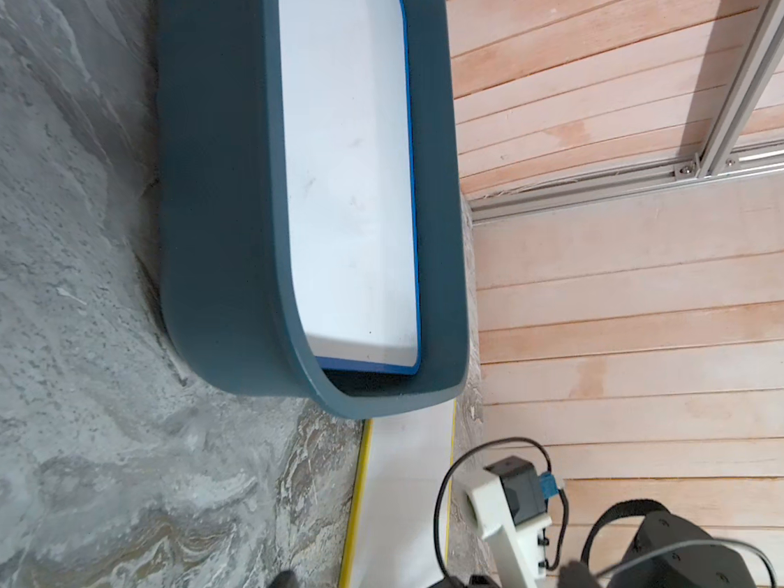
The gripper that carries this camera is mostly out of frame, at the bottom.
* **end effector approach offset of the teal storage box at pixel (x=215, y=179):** 10.5 centimetres.
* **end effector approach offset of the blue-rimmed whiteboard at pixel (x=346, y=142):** 25.8 centimetres.
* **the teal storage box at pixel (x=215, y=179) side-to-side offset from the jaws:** 7.6 centimetres to the left.
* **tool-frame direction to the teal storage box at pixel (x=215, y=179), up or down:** Up.
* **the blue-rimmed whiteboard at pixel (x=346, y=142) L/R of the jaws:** Left.
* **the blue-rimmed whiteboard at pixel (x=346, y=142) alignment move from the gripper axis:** 5.5 centimetres to the left / 4.5 centimetres up.
